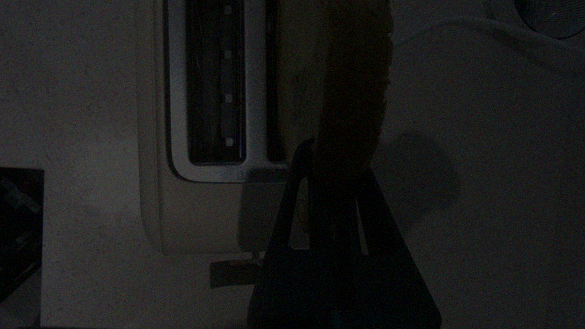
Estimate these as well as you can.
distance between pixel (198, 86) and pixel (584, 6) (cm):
43.4
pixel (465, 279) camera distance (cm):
41.9
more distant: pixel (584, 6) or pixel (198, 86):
pixel (584, 6)
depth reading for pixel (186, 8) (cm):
17.7
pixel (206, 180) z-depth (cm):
18.1
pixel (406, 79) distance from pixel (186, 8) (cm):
27.8
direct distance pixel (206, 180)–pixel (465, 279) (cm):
38.2
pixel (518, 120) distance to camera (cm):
41.8
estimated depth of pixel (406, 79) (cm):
38.3
